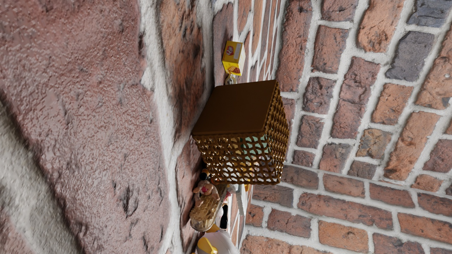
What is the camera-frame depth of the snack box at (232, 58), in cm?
116.5
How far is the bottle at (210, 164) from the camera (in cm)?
111.3
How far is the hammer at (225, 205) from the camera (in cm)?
146.2
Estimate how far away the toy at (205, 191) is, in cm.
109.2
